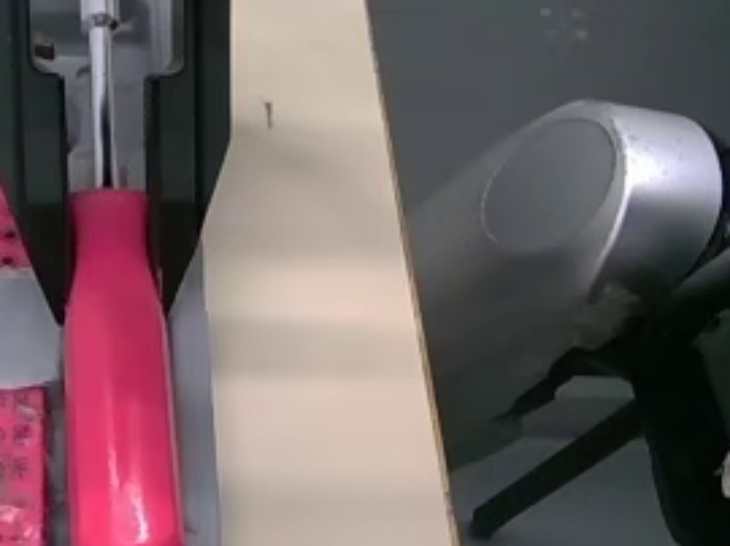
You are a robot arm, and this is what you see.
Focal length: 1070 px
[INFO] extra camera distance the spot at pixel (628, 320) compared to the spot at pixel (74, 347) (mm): 190
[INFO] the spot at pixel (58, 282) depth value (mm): 224
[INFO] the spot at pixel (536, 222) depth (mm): 401
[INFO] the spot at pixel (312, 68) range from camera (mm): 323
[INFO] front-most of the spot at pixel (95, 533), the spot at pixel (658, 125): spot at pixel (95, 533)
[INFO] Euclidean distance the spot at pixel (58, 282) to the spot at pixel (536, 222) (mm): 220
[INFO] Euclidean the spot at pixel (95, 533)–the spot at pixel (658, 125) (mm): 283
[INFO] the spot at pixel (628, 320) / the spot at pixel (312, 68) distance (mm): 157
